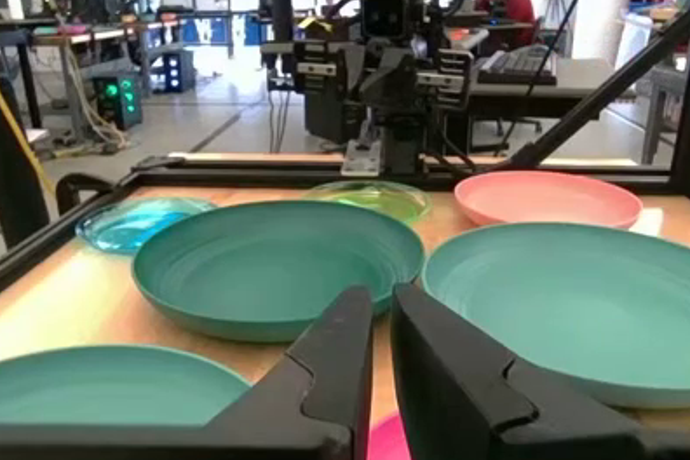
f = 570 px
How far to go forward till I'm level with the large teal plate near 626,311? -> 30.2 cm.
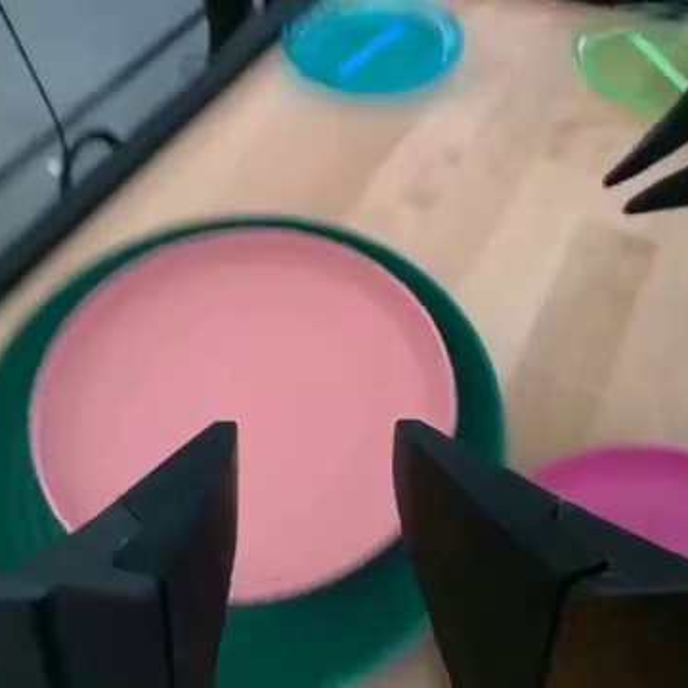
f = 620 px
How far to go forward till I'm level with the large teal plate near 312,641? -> 9.6 cm.
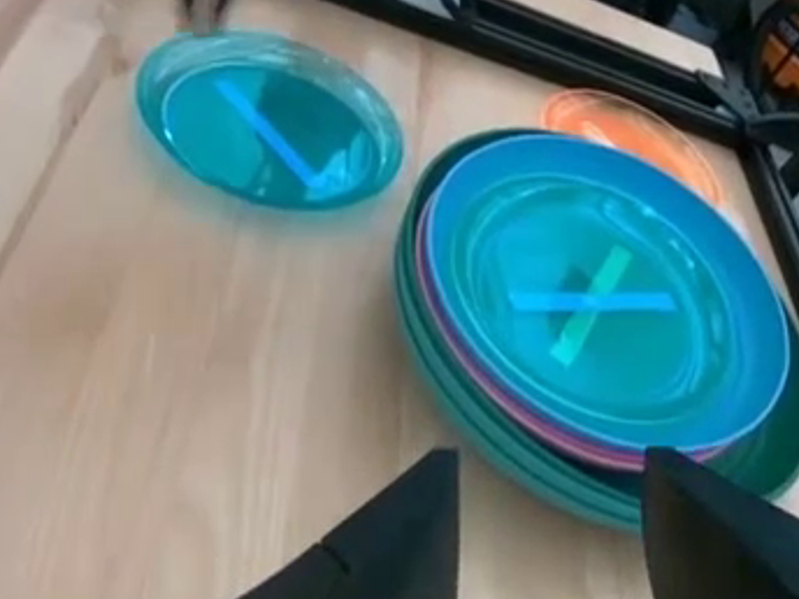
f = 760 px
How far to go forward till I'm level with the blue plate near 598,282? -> 29.0 cm.
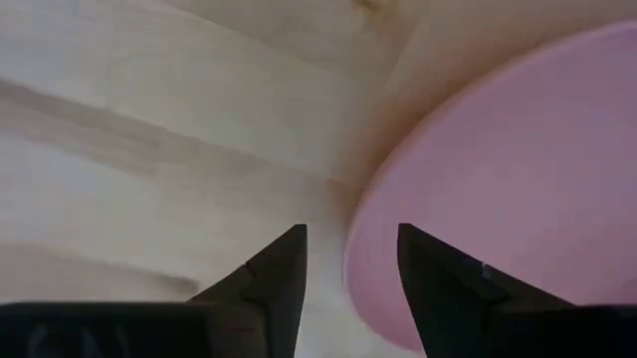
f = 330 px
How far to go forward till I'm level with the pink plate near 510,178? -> 5.6 cm.
